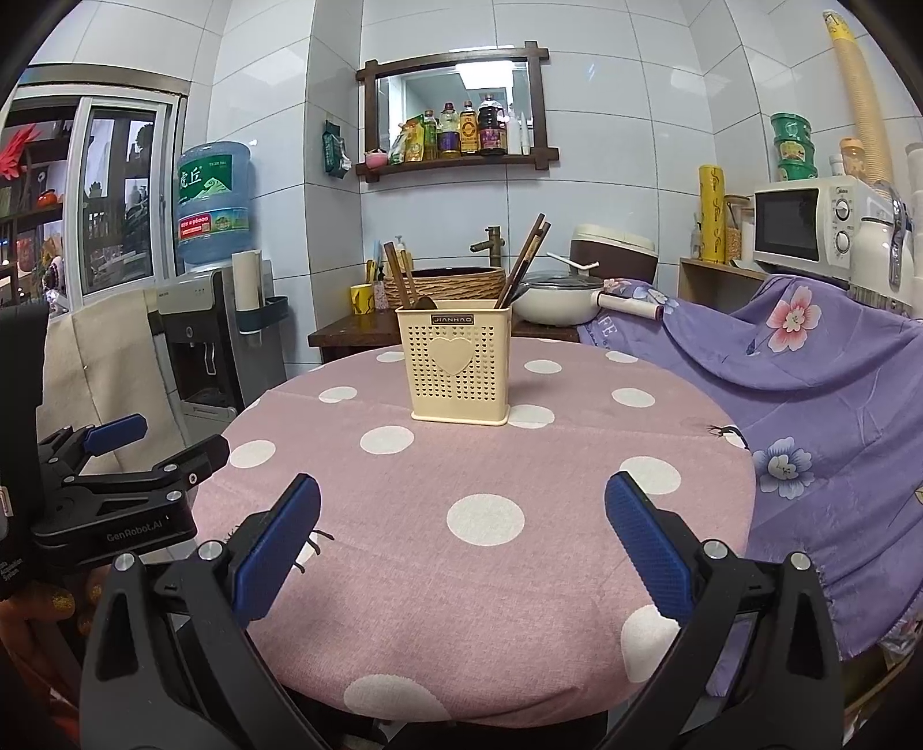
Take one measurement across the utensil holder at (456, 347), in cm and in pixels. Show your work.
True span ≈ 13.5 cm
Opposite edges: (405, 362), (508, 362)
Span in pixels = 508 - 405 = 103 px
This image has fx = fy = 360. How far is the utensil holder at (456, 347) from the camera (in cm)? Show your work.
Distance from the camera = focal length · true span / span in pixels = 360 · 13.5 / 103 = 47.2 cm
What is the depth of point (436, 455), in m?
0.407
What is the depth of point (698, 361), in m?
0.681
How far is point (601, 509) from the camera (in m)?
0.299
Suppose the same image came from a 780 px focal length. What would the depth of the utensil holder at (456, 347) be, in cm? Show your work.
Distance from the camera = focal length · true span / span in pixels = 780 · 13.5 / 103 = 102.2 cm
